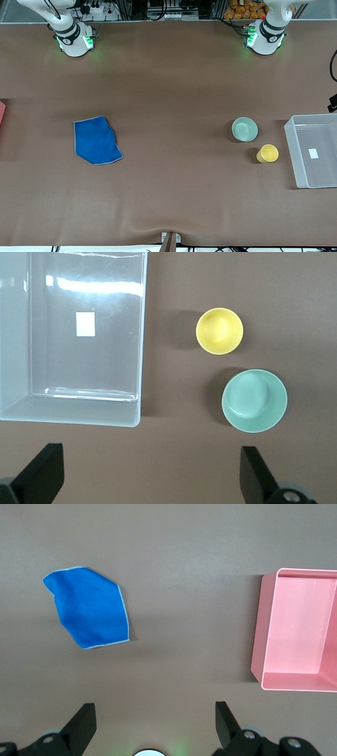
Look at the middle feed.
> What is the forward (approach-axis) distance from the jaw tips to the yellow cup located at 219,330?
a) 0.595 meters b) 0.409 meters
b
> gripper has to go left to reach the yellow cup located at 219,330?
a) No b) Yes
a
